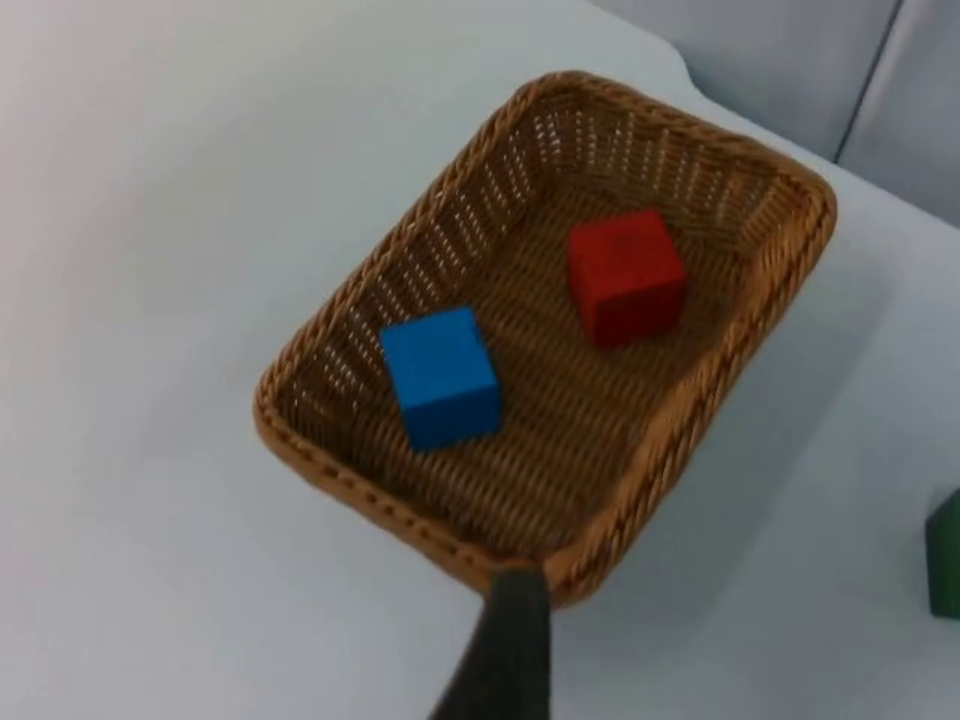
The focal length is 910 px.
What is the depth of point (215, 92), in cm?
63.4
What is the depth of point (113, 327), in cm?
54.4
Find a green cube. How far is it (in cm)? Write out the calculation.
Pixel: (945, 557)
Edge pixels: (942, 500), (942, 618)
Apparent span = 618 - 500 = 118 px
Actual span ≈ 5.5 cm
Distance from the camera = focal length × actual span / apparent span = 910 × 5.5 / 118 = 42.4 cm
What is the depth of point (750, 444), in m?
0.483
